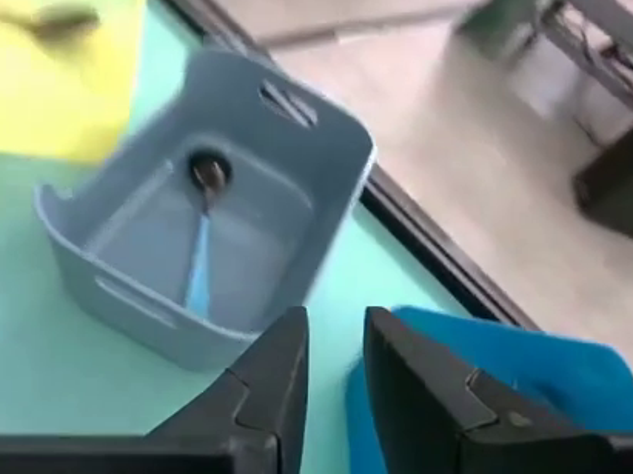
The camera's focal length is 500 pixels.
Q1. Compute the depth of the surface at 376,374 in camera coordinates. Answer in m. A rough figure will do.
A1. 0.10 meters

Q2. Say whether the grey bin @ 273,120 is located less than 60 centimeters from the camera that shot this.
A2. yep

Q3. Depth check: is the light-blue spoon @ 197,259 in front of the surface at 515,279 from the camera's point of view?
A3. yep

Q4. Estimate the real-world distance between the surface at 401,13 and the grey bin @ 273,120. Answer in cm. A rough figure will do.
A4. 256 centimeters

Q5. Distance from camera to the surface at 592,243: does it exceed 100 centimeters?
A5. yep

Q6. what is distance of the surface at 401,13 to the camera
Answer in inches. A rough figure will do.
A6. 104 inches

